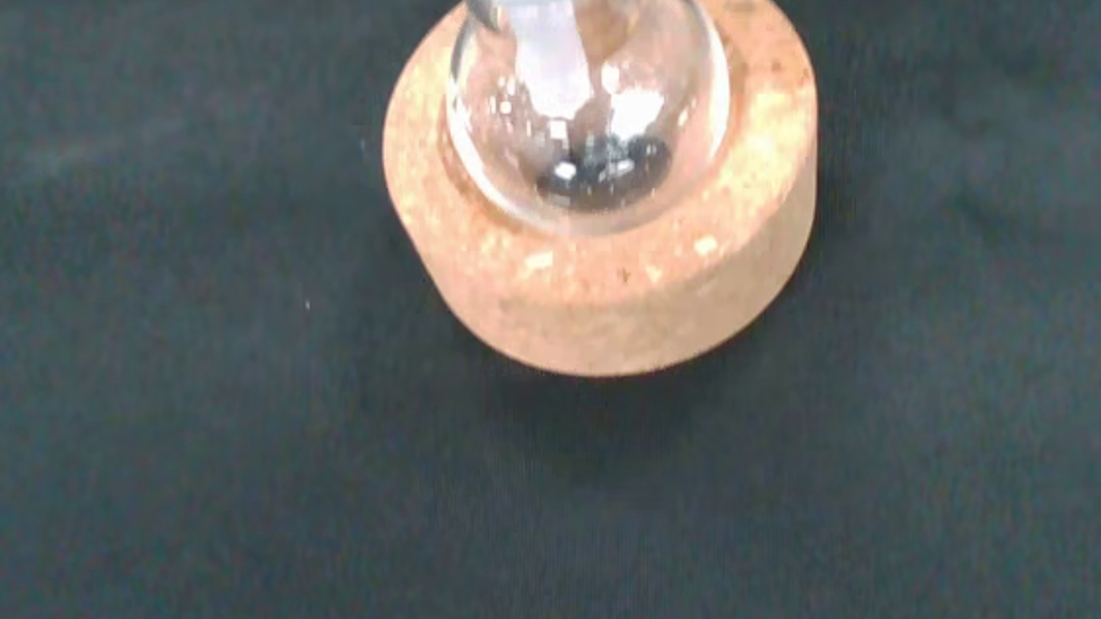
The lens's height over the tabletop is 19.7 cm.
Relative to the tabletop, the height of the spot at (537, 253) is 3.1 cm.
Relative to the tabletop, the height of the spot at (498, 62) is 5.4 cm.
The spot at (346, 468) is 0.0 cm above the tabletop.
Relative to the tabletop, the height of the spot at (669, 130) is 3.9 cm.
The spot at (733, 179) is 3.1 cm above the tabletop.
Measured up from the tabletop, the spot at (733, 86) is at 3.1 cm.
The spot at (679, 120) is 3.9 cm above the tabletop.
